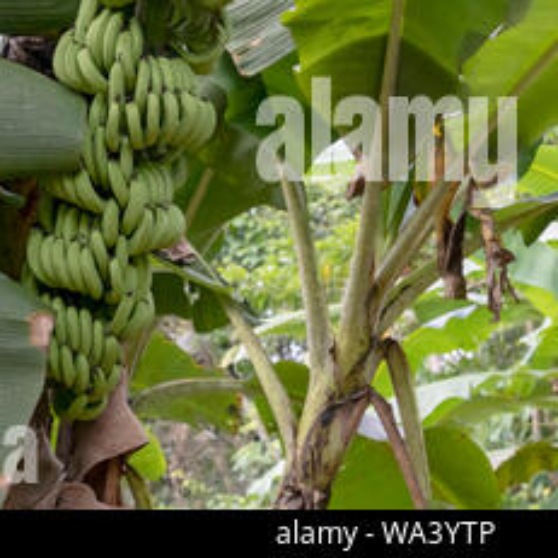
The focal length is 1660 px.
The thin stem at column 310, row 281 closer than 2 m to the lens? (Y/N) N
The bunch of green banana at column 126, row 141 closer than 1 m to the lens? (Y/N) N
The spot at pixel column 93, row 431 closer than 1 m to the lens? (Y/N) N
